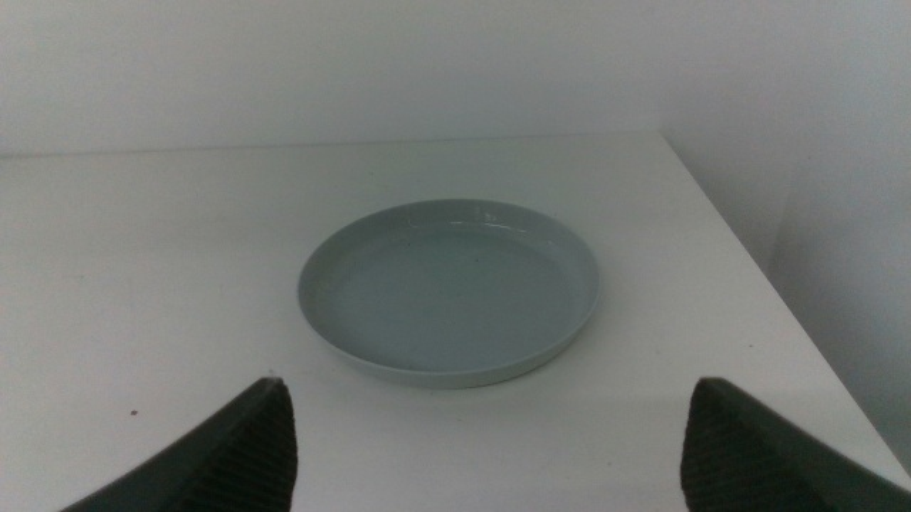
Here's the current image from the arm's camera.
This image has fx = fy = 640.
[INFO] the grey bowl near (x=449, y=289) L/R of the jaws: Left
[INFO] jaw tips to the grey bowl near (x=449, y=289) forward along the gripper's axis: 27 centimeters
